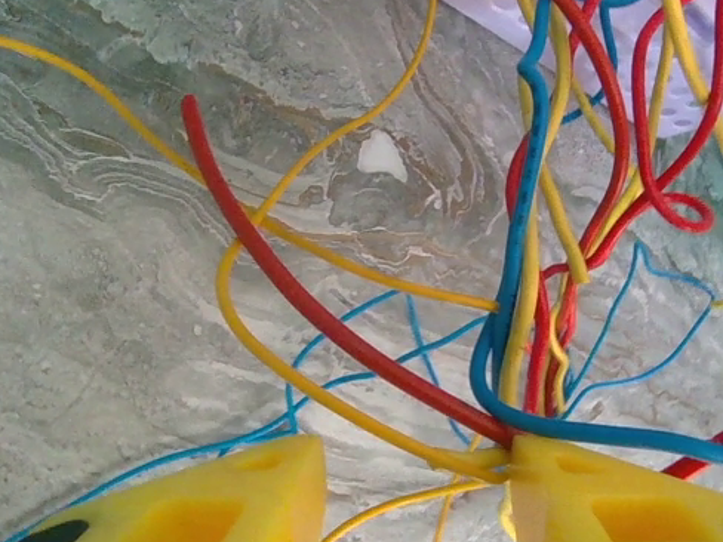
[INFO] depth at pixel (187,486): 3.0 inches
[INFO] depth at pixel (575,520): 2.5 inches
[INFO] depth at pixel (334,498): 7.3 inches
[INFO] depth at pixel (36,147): 6.0 inches
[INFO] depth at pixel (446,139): 9.0 inches
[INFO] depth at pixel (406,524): 7.8 inches
